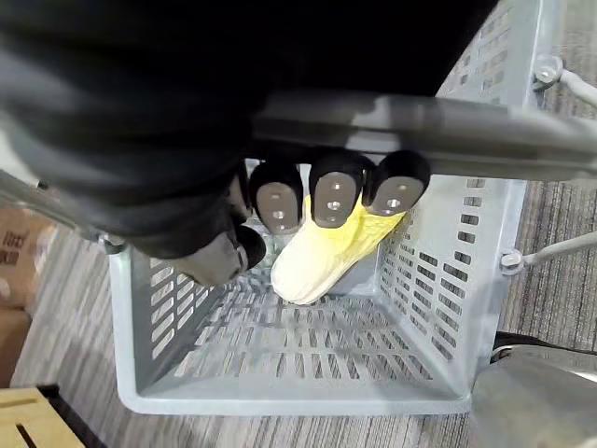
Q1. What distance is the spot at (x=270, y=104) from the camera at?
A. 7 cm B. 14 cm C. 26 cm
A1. A

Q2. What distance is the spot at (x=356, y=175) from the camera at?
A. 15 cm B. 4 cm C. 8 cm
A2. C

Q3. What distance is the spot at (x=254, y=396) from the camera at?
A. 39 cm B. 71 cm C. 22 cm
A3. C

